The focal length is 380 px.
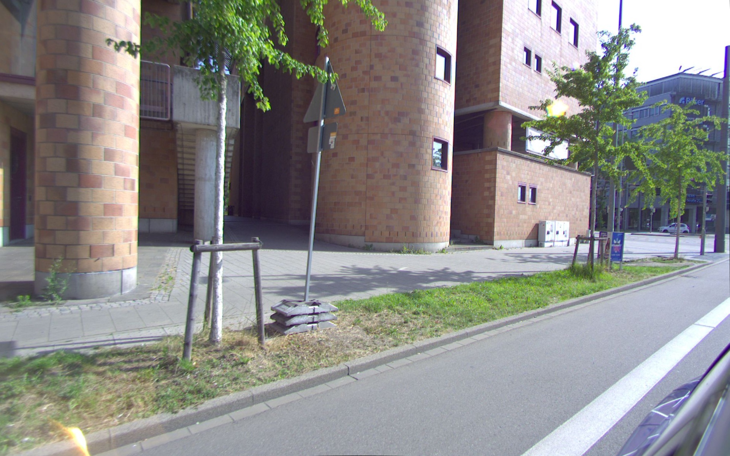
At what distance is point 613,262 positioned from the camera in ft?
39.0

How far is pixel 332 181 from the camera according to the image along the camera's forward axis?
1431 cm

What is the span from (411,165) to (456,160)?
6.05m

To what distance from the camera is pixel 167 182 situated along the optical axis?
13496 millimetres

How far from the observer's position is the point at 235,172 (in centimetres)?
4539

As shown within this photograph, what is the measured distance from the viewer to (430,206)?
1420 cm

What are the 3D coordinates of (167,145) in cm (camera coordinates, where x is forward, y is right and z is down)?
(1346, -688, -267)

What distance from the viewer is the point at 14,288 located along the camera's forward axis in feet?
18.8

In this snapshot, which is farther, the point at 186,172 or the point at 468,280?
the point at 186,172

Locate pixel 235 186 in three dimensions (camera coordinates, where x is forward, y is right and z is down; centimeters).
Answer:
(4579, -1513, -433)

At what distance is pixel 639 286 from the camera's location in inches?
366

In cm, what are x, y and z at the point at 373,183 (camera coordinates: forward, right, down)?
(1365, 50, -140)

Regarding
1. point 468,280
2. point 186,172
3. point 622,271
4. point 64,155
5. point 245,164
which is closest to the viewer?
point 64,155

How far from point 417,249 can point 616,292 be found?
661cm

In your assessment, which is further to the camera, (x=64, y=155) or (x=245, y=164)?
(x=245, y=164)

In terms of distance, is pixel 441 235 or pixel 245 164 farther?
pixel 245 164

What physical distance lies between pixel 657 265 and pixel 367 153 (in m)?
10.9

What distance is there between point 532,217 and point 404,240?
9.40 meters

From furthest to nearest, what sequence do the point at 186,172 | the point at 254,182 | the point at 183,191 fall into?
1. the point at 254,182
2. the point at 183,191
3. the point at 186,172

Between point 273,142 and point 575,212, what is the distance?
62.6 feet

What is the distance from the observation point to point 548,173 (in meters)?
20.6

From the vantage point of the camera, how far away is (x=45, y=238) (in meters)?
5.40

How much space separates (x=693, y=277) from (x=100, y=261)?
1494 cm
